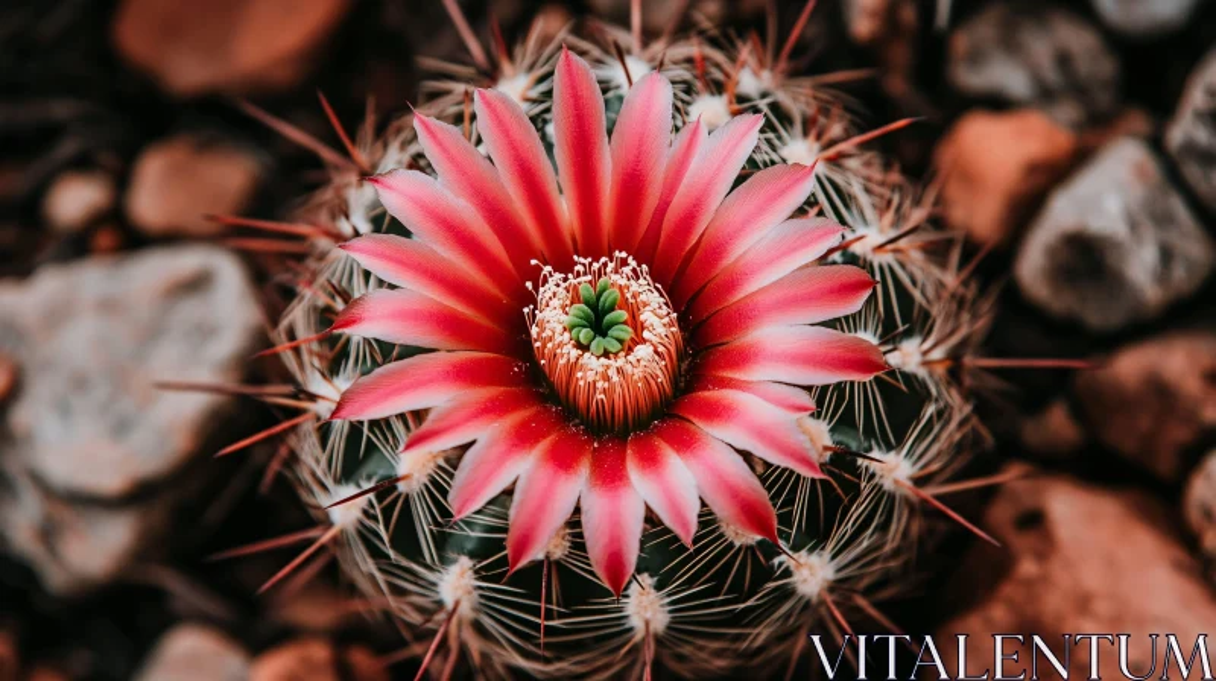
**Taking depth into account, what's the distance between the flower center at (607,342) and the pink flower at (607,316)? Report lengths in cm. Return JSON.**
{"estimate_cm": 0.3}

**Is the breadth of the flower center at (607,342) smaller than 5 centimetres? Return JSON.**
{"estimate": true}

**From this photo, how wide is the pink petal at (581,151)? Report lengths in cm. Return JSON.**
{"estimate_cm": 0.7}

**I'd like to know the distance between the pink petal at (581,151) and the green center of flower at (599,319). Report lengths in cm. Return JSON.**
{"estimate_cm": 2.2}

